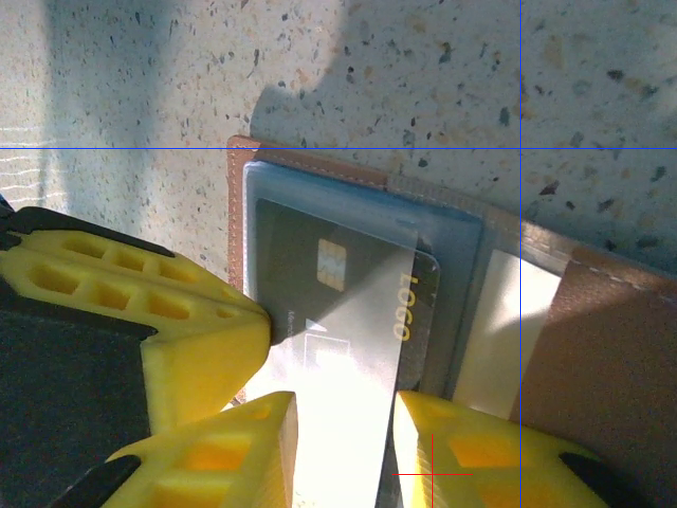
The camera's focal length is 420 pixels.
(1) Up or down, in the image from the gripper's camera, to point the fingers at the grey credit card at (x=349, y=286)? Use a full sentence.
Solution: In image space, the end effector points at the grey credit card at (x=349, y=286) after moving up.
